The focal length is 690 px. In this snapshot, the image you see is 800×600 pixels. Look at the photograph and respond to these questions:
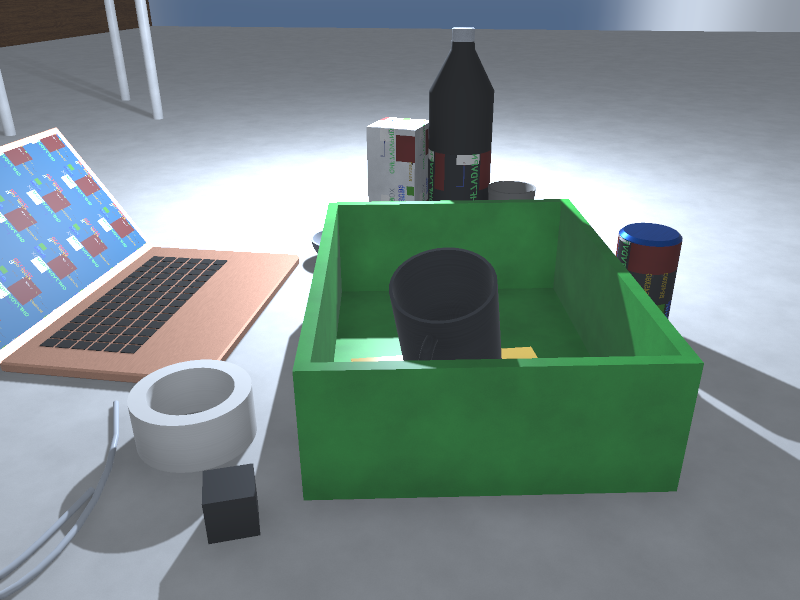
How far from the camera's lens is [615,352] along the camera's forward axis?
0.664 meters

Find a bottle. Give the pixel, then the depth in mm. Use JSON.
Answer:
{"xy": [460, 124], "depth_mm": 910}

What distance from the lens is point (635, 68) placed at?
2881mm

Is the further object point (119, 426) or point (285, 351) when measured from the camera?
point (285, 351)

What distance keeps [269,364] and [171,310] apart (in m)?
0.171

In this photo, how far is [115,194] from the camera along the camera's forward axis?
1.306 m

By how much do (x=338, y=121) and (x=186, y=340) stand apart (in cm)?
127.6

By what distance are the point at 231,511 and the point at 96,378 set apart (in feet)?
0.961

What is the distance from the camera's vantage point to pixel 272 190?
4.340 ft

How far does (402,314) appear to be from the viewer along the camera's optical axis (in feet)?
1.777

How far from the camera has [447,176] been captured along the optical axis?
3.099 feet

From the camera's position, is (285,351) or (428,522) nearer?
(428,522)

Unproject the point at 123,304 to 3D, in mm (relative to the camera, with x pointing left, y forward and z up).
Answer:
(338, 845, -6)

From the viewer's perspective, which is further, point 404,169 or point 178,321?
point 404,169

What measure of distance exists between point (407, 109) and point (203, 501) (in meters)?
1.743

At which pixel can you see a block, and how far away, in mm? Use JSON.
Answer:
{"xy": [230, 503], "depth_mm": 498}

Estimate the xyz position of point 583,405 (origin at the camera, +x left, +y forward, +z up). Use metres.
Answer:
(-0.138, 0.518, -0.079)

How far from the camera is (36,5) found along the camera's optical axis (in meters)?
4.090

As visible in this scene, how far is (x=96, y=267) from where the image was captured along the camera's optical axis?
905 millimetres
